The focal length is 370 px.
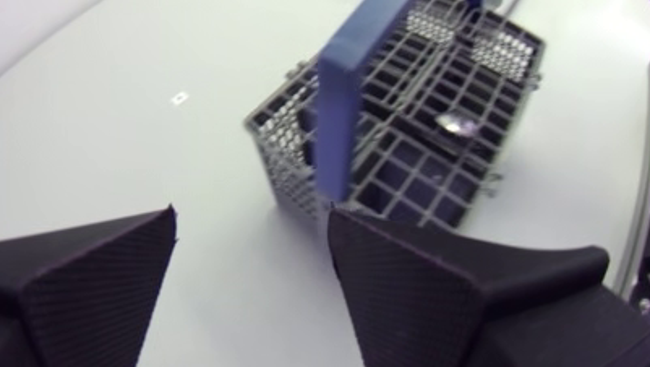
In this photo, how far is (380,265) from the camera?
0.081 m

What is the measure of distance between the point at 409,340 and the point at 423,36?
25.0 centimetres

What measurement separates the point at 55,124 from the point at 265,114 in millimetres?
348

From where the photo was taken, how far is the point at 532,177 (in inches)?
13.00

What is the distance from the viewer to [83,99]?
409 millimetres

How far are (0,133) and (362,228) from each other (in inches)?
22.40

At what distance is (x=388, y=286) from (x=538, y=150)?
0.346 metres

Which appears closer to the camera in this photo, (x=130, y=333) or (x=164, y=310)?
(x=130, y=333)

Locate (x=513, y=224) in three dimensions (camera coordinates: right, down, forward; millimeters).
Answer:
(175, 44, 309)

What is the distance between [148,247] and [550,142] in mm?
399

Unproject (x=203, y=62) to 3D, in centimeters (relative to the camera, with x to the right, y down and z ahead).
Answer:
(-15.2, -15.2, 42.8)

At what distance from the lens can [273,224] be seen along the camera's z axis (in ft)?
1.051

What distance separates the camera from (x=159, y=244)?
8.9cm

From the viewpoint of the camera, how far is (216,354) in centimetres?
26.4

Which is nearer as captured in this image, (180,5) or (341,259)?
(341,259)

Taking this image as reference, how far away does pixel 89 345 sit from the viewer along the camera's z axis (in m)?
0.056

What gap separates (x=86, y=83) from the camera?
16.69 inches

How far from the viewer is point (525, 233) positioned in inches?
11.94

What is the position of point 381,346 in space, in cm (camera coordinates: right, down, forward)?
(1.5, 3.9, 8.1)

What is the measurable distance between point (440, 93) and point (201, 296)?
245 mm

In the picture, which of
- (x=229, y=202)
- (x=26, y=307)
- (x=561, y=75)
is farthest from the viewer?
(x=561, y=75)

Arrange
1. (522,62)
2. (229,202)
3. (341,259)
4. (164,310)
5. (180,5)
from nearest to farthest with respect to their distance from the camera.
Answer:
(341,259) < (522,62) < (164,310) < (229,202) < (180,5)

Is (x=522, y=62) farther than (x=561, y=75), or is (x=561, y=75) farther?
(x=561, y=75)
